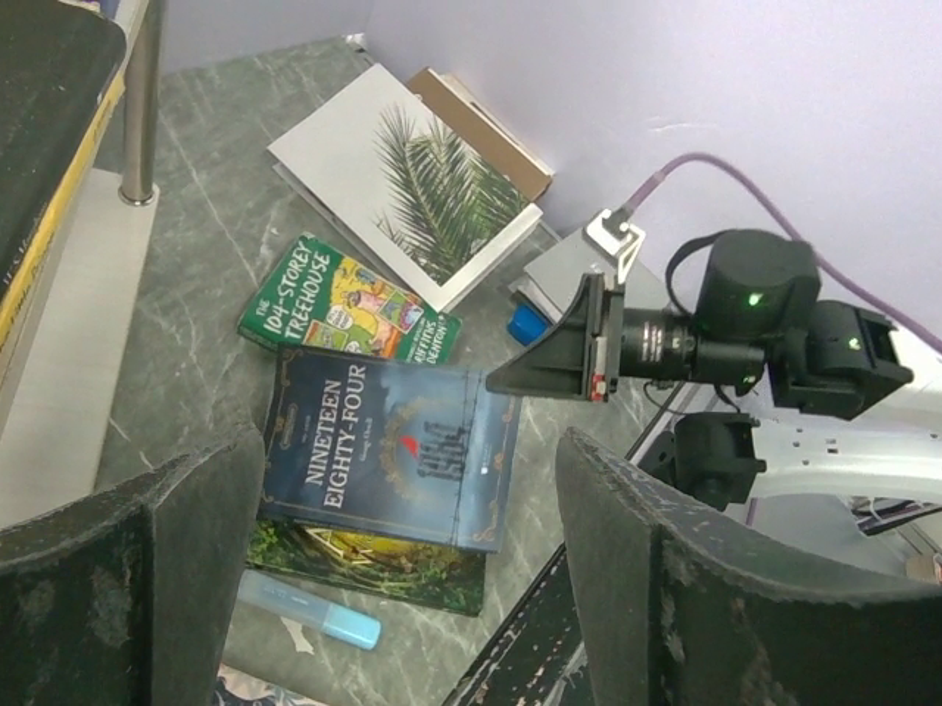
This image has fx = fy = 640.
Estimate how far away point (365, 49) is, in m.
1.002
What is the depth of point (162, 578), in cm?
9.3
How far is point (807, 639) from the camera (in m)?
0.050
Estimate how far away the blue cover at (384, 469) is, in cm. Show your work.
Physical size ≈ 14.6 cm
Endpoints: (376, 533), (400, 363)
Size in the image = √((400 - 376)² + (533 - 363)²) = 172 px
Distance from the camera = focal length · physical size / size in the image = 640 · 14.6 / 172 = 54.3 cm
